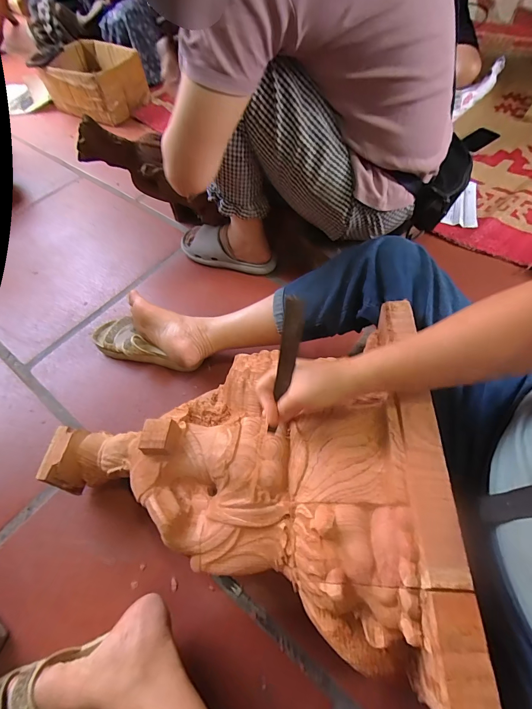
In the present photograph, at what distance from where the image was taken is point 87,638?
1.482ft

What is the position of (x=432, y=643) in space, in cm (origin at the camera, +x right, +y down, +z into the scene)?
(13.4, 23.3, 27.7)

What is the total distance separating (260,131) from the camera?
52.9 centimetres

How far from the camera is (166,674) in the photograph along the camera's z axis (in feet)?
1.203

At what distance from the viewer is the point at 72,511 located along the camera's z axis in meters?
0.550

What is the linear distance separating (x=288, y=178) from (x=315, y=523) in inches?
20.91

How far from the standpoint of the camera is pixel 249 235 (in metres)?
0.723

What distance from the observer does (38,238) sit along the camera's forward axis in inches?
35.01

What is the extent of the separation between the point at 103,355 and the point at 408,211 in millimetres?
653

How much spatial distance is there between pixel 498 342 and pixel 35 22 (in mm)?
1746

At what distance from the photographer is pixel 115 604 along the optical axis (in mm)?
476

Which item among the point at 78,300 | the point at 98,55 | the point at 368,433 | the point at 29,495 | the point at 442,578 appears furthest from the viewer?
the point at 98,55

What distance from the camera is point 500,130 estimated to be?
3.473 ft

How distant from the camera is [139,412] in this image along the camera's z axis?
63.6cm

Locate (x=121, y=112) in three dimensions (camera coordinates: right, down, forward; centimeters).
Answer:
(-50.1, -84.2, 119.1)

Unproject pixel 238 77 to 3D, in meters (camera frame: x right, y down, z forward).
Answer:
(-0.035, -0.350, 0.434)

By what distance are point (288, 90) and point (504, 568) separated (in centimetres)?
62.3

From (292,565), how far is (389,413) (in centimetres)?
19.7

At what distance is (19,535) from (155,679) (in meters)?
0.328

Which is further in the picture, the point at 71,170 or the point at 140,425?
the point at 71,170

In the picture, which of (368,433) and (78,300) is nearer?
(368,433)

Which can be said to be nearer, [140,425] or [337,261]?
[337,261]

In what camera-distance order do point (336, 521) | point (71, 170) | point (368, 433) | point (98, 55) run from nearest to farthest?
point (336, 521) < point (368, 433) < point (71, 170) < point (98, 55)
